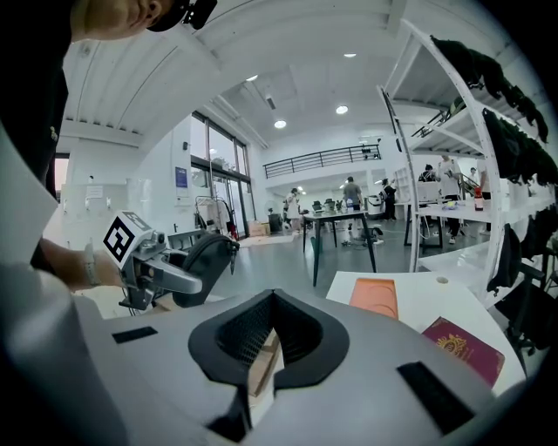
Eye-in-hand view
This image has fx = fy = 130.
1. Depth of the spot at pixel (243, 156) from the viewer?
Roughly 522.0 cm from the viewpoint.
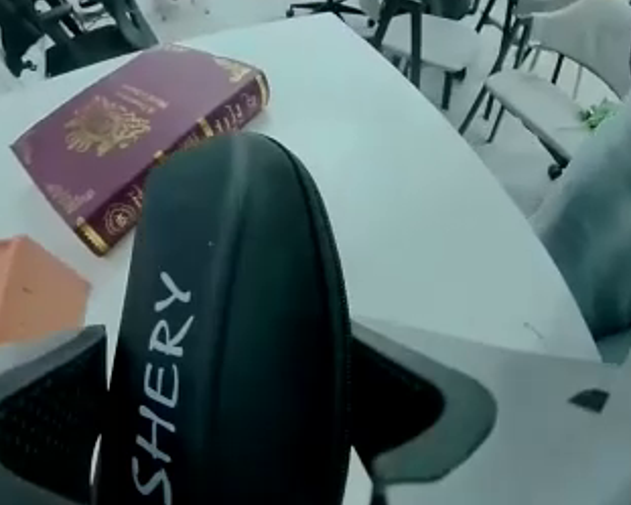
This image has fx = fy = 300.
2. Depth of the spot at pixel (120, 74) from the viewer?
Roughly 24.4 cm from the viewpoint.
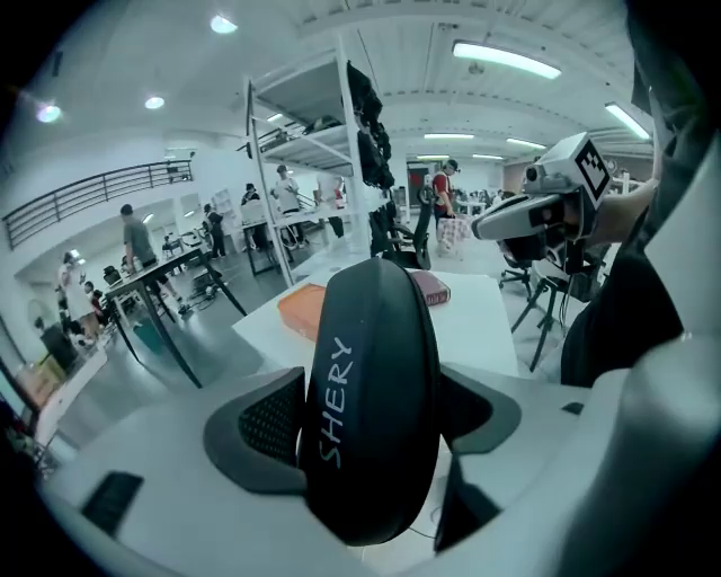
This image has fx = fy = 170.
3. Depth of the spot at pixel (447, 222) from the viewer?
Roughly 254.8 cm from the viewpoint.
